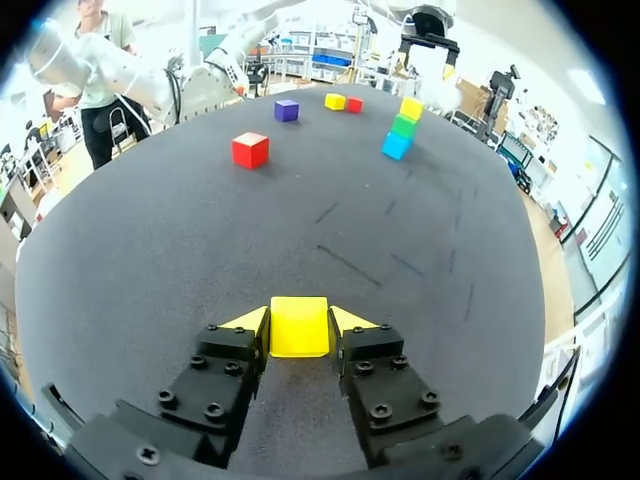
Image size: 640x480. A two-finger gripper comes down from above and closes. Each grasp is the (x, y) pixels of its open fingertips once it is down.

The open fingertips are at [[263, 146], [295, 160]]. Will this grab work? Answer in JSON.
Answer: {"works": false, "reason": "slips"}

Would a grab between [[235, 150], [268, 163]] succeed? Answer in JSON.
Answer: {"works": true}

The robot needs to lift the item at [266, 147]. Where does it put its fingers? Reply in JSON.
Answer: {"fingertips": [[231, 149], [273, 164]]}

